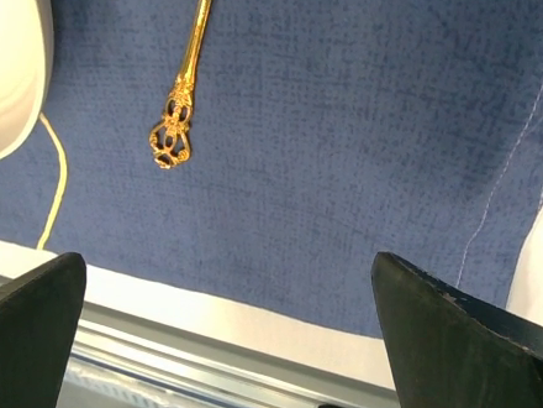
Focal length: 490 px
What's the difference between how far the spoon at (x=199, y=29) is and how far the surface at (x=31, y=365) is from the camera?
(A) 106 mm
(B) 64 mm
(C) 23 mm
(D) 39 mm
(B) 64 mm

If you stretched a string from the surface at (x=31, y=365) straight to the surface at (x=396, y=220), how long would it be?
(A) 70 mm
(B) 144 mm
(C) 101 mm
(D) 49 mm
(B) 144 mm

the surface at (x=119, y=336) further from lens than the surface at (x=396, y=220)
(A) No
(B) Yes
(B) Yes

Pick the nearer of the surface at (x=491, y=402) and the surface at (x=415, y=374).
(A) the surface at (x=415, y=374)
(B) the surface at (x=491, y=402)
(B) the surface at (x=491, y=402)

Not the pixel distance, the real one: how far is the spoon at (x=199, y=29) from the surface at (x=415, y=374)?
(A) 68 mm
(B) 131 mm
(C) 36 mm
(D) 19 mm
(B) 131 mm

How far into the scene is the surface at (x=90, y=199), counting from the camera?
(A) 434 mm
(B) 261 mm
(B) 261 mm

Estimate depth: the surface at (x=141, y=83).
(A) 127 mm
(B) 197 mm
(B) 197 mm

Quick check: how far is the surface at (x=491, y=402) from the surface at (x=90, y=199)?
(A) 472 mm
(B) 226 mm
(B) 226 mm

